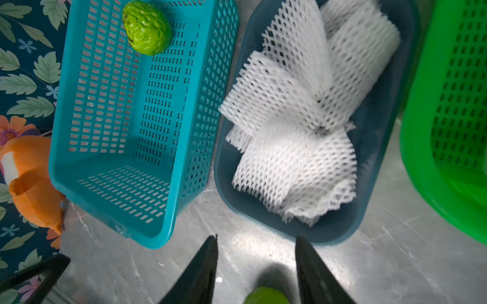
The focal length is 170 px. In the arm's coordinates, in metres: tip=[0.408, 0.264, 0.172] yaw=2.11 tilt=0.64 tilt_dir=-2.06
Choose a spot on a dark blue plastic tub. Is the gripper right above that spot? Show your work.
Dark blue plastic tub: at (374, 141)
Spot straight below the gripper: (287, 201)
Gap right in the image ≈ 0.084 m
Gap up in the image ≈ 0.061 m
Image right, in the arm's axes = (cos(yaw), sin(yaw)) = (cos(2.11), sin(2.11)) = (-0.513, 0.858)
Image up, in the arm's axes = (-sin(yaw), cos(yaw)) = (-0.858, -0.513)
Move = gap right × image right + gap up × image up = 0.084 × (-0.513, 0.858) + 0.061 × (-0.858, -0.513) = (-0.095, 0.041) m
Goal = tip + move = (0.408, 0.264) + (-0.095, 0.041) = (0.313, 0.305) m
Length of the move = √((-0.095)² + 0.041²) = 0.103 m
Lined up (within 0.02 m)? 0.103 ≥ 0.02, so no
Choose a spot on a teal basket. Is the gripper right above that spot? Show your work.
Teal basket: at (137, 114)
Spot straight below the gripper: (287, 201)
Gap right in the image ≈ -0.314 m
Gap up in the image ≈ 0.135 m
Image right, in the arm's axes = (cos(yaw), sin(yaw)) = (cos(2.11), sin(2.11)) = (-0.513, 0.858)
Image up, in the arm's axes = (-sin(yaw), cos(yaw)) = (-0.858, -0.513)
Move = gap right × image right + gap up × image up = -0.314 × (-0.513, 0.858) + 0.135 × (-0.858, -0.513) = (0.045, -0.339) m
Goal = tip + move = (0.408, 0.264) + (0.045, -0.339) = (0.453, -0.075) m
Length of the move = √(0.045² + (-0.339)²) = 0.342 m
Lined up (within 0.02 m)? 0.342 ≥ 0.02, so no
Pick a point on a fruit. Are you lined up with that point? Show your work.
Fruit: at (146, 23)
Spot straight below the gripper: (287, 201)
Gap right in the image ≈ -0.218 m
Gap up in the image ≈ 0.251 m
Image right, in the arm's axes = (cos(yaw), sin(yaw)) = (cos(2.11), sin(2.11)) = (-0.513, 0.858)
Image up, in the arm's axes = (-sin(yaw), cos(yaw)) = (-0.858, -0.513)
Move = gap right × image right + gap up × image up = -0.218 × (-0.513, 0.858) + 0.251 × (-0.858, -0.513) = (-0.104, -0.316) m
Goal = tip + move = (0.408, 0.264) + (-0.104, -0.316) = (0.304, -0.052) m
Length of the move = √((-0.104)² + (-0.316)²) = 0.333 m
Lined up (within 0.02 m)? 0.333 ≥ 0.02, so no
